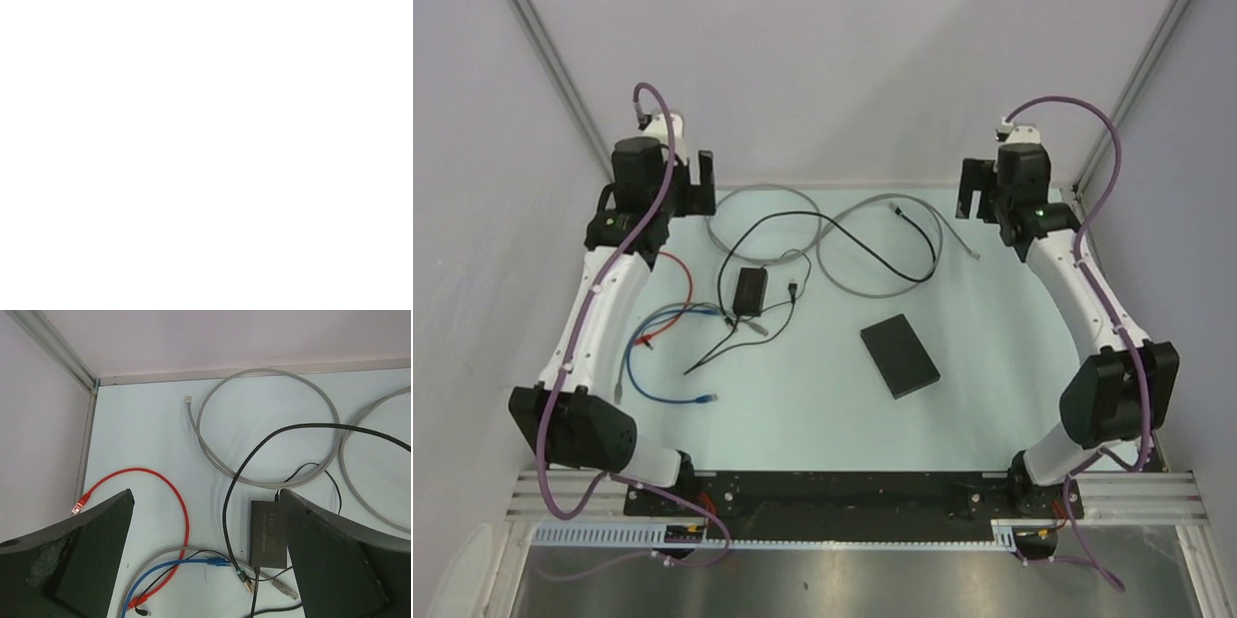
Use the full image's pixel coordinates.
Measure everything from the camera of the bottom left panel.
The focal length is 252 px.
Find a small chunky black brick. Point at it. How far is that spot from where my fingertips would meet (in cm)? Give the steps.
Where the fingertips would meet: pixel (201, 491), depth ≈ 14.9 cm
Small chunky black brick: pixel (269, 531), depth ≈ 40.3 cm
Ahead = object depth - fingertip depth = 40.3 - 14.9 = 25.4 cm
Right of the fingertips ≈ 10.7 cm
Down from the fingertips ≈ 9.6 cm
Distance = √(ahead² + right² + down²) = √(25.4² + 10.7² + 9.6²) = 29.2 cm
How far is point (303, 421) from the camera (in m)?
0.49
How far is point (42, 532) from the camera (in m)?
0.09
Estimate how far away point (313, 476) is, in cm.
44.8
